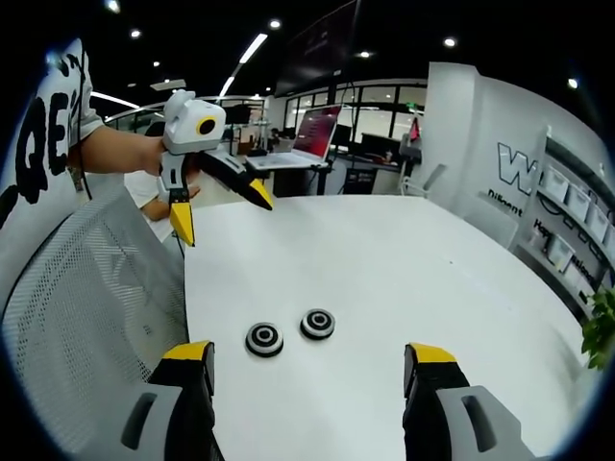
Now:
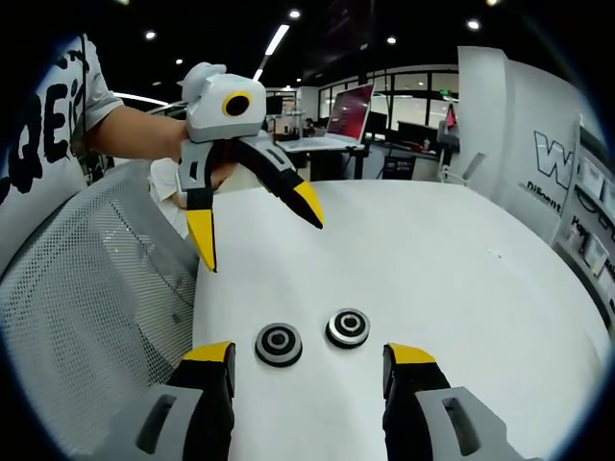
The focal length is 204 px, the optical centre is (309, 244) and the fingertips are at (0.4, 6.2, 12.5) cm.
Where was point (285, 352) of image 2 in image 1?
[270, 344]
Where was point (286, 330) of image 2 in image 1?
[270, 328]
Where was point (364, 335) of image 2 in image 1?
[331, 329]
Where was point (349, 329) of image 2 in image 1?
[318, 324]
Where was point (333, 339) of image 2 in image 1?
[307, 333]
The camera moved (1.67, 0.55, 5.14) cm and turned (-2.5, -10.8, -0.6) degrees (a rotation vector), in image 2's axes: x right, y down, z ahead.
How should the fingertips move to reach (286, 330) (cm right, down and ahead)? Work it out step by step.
Same point in image 1: (270, 328)
Lens distortion: too large to triangulate
Estimated depth ≈ 18.1 cm
Right of the camera ≈ -2.2 cm
Down from the camera ≈ 8.2 cm
From the fingertips = (right, down, depth) − fingertips = (-2.2, 8.2, 18.1) − (0.4, 6.2, 12.5) = (-2.6, 2.0, 5.6) cm
Would closing now pinch that exact spot? no
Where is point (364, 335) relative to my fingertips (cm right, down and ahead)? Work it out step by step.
Same point in image 1: (331, 329)
Lens distortion: too large to triangulate
Estimated depth ≈ 17.8 cm
Right of the camera ≈ 5.3 cm
Down from the camera ≈ 8.8 cm
From the fingertips = (right, down, depth) − fingertips = (5.3, 8.8, 17.8) − (0.4, 6.2, 12.5) = (4.9, 2.6, 5.3) cm
Would closing now pinch that exact spot? no
